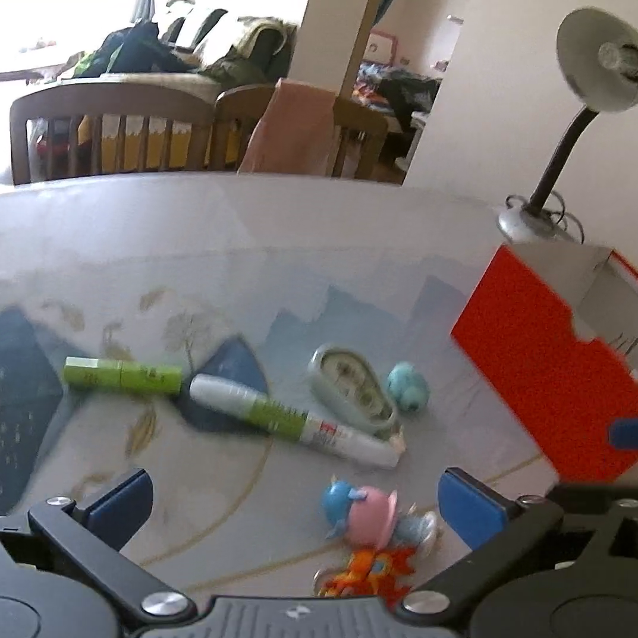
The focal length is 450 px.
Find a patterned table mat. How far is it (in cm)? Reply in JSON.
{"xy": [4, 398], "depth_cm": 25.4}
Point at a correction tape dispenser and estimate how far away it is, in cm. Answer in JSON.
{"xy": [352, 389], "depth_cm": 31.3}
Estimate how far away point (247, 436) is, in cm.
28.5
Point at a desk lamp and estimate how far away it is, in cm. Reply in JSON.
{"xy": [605, 59], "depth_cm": 35.4}
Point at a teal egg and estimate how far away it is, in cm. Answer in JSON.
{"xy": [408, 386], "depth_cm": 32.0}
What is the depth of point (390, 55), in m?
4.191
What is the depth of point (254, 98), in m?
0.864
